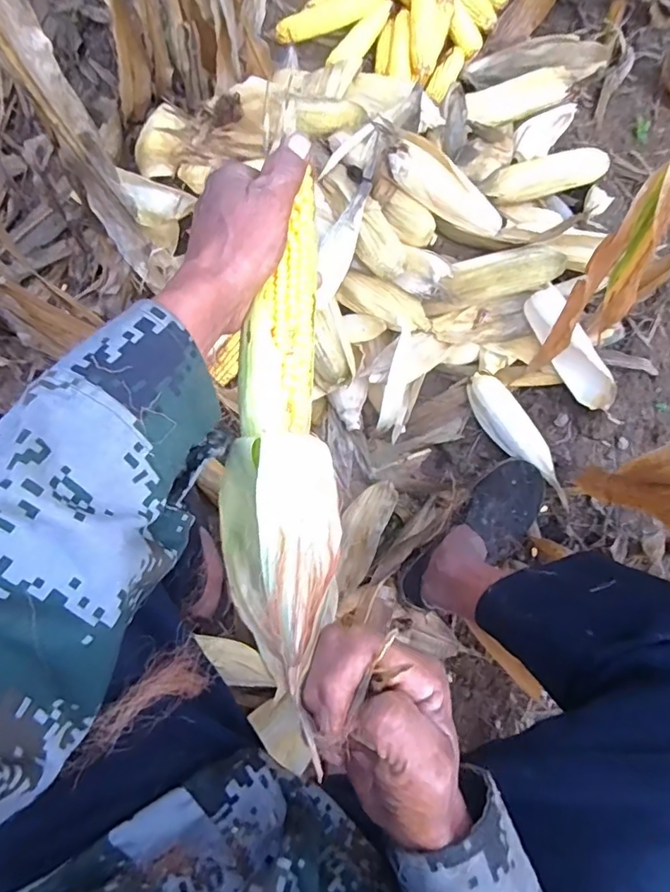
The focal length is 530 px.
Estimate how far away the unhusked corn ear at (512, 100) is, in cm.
100.0
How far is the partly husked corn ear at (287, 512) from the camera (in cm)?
35.6
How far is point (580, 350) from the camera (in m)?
0.804
